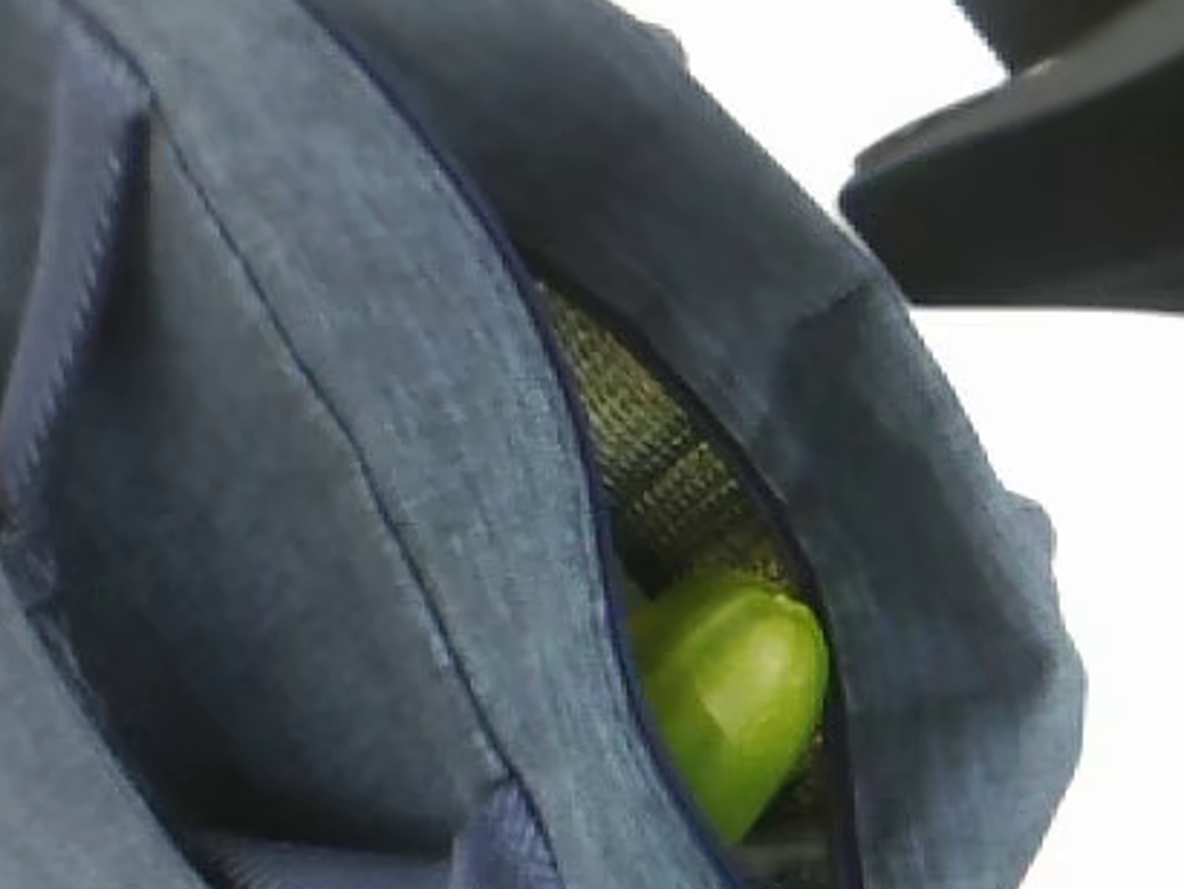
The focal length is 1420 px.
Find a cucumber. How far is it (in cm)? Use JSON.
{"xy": [740, 697], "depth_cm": 21.5}
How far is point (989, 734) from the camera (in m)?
0.203
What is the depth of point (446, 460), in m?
0.154
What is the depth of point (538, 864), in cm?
14.4
